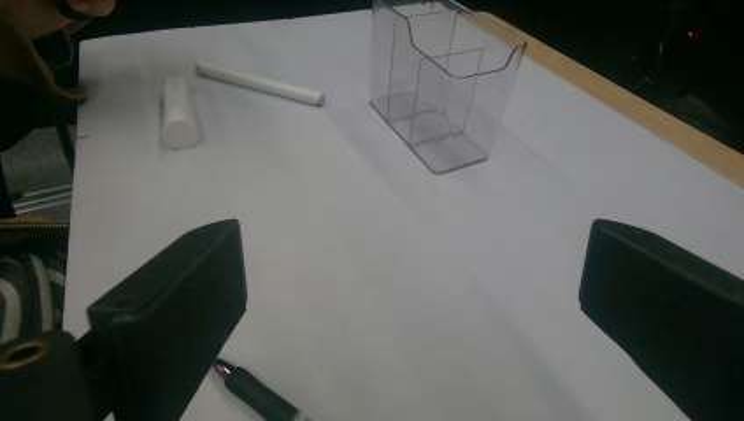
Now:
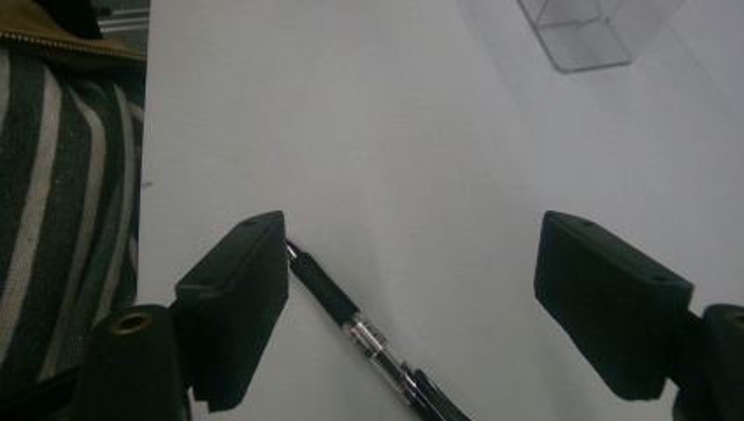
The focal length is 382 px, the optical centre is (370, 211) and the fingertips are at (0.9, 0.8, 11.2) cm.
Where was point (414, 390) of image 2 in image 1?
out of view
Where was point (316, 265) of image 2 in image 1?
[251, 377]
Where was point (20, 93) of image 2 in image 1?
out of view
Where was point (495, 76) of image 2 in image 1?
[387, 185]
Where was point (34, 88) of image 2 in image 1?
out of view
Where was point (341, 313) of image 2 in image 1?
[279, 417]
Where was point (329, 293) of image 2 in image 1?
[265, 400]
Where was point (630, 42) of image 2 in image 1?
[482, 144]
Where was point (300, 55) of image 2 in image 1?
[218, 192]
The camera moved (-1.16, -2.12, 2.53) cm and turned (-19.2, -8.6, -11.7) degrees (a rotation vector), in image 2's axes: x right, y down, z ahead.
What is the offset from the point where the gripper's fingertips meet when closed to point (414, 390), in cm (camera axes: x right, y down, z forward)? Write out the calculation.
Same point in image 1: out of view, so can't triangulate
Depth by eye ≈ 16.1 cm
Right of the camera = (x - centre x) * depth / focal length = (414 - 370) * 16.1 / 382 = 1.9 cm
Down from the camera = (y - centre y) * depth / focal length = (390 - 211) * 16.1 / 382 = 7.5 cm
From the fingertips = (right, down, depth) - fingertips = (1.9, 7.5, 16.1) - (0.9, 0.8, 11.2) = (1.0, 6.7, 4.9) cm
Between the fingers? no
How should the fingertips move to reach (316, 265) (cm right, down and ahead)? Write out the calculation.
Same point in image 1: (251, 377)
Lens distortion: small
With the camera's turn undone = (251, 377) rotated by (19.2, 8.6, 11.7) degrees = (302, 218)
Shift in y = 218 - 265 = -47 px
Pixels from centre = 218 - 211 = 7 px
Depth = (focal length * move down - pixels from centre * move ahead) / shift = (382 * (-2.12) - 7 * 2.53) / (-47) = (-809.84 - 17.71) / (-47) = -827.55 / (-47) = 17.6 cm
Right of the camera = (x - centre x) * depth / focal length = (316 - 370) * 17.6 / 382 = -2.5 cm
Down from the camera = (y - centre y) * depth / focal length = (265 - 211) * 17.6 / 382 = 2.5 cm
From the fingertips = (right, down, depth) - fingertips = (-2.5, 2.5, 17.6) - (0.9, 0.8, 11.2) = (-3.4, 1.7, 6.4) cm
Between the fingers? no
